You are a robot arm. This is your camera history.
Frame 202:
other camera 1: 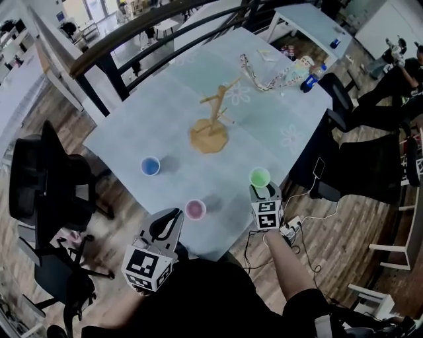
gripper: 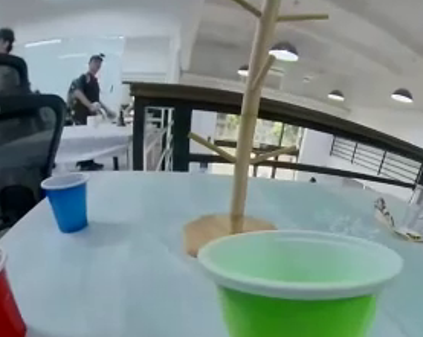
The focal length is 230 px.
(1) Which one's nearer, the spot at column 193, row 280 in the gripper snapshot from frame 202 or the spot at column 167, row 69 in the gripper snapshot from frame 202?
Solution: The spot at column 193, row 280 in the gripper snapshot from frame 202.
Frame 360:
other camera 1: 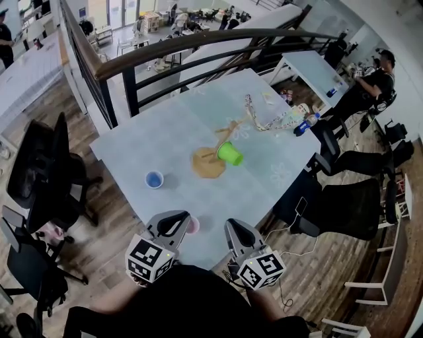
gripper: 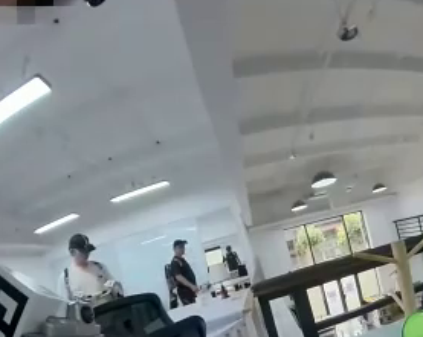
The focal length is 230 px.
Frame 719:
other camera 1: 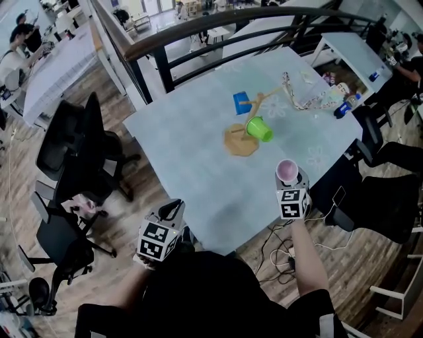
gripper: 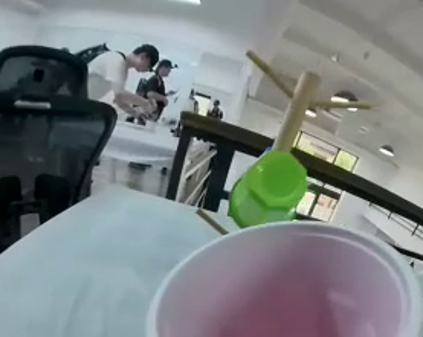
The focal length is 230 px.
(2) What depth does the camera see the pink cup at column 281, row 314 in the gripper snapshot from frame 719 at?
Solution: 9.2 cm.
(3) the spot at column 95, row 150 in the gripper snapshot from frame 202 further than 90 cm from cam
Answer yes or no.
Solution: Yes.
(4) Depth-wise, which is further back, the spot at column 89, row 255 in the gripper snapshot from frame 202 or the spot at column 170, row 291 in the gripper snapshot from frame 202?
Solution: The spot at column 89, row 255 in the gripper snapshot from frame 202.
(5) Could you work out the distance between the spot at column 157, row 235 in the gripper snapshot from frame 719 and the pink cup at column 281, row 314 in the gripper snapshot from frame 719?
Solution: 46.4 cm.
